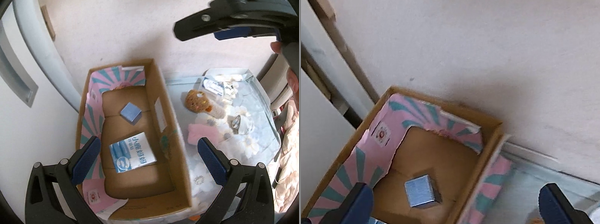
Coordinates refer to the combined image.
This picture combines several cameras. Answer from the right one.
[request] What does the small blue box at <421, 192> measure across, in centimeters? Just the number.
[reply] 4.1
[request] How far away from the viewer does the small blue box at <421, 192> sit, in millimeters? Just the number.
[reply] 298
